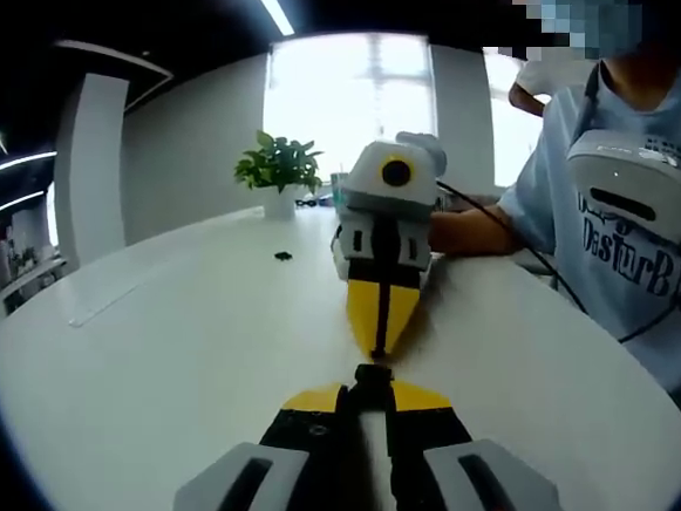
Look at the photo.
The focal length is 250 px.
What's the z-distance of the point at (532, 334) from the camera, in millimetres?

~149 millimetres

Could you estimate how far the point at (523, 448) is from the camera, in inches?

~2.6 inches

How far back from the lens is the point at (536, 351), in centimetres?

~13.1 centimetres

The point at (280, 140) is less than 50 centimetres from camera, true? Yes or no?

no

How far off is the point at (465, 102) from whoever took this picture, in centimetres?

~201.9 centimetres

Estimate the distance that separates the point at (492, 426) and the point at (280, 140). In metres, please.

~1.067 metres

